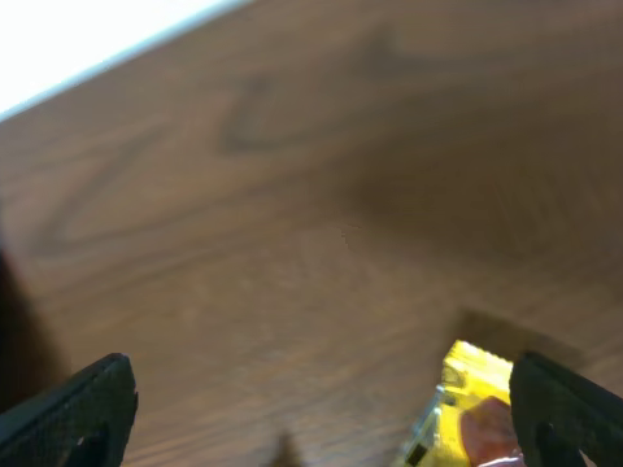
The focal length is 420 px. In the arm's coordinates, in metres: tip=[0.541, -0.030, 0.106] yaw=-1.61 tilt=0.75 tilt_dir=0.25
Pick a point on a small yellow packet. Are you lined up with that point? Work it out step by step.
Small yellow packet: pixel (464, 436)
Where the gripper would land if lowered straight down: (376, 369)
Offset right in the image ≈ 0.035 m
Offset up in the image ≈ -0.023 m
Image right, in the arm's axes = (cos(yaw), sin(yaw)) = (cos(-1.61), sin(-1.61)) = (-0.039, -0.999)
Image up, in the arm's axes = (-sin(yaw), cos(yaw)) = (0.999, -0.039)
Move = offset right × image right + offset up × image up = 0.035 × (-0.039, -0.999) + (-0.023) × (0.999, -0.039) = (-0.024, -0.034) m
Goal = tip + move = (0.541, -0.030) + (-0.024, -0.034) = (0.517, -0.064) m
Distance to move = √((-0.024)² + (-0.034)²) = 0.042 m
Lined up (within 0.02 m)? 0.042 ≥ 0.02, so no
